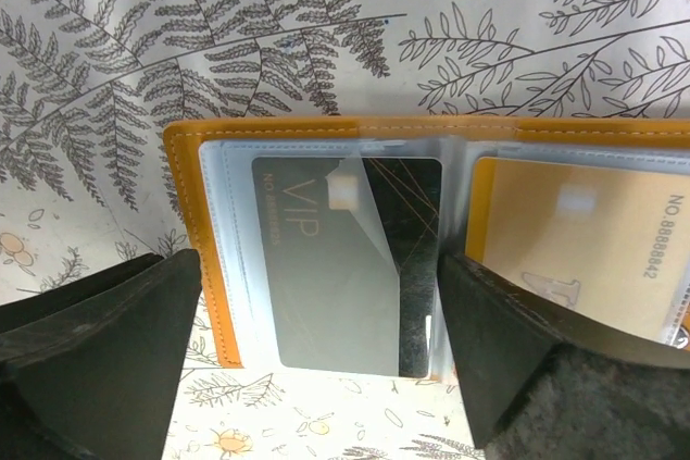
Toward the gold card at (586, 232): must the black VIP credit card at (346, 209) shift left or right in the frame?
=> right
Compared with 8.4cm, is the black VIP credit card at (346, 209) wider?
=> no
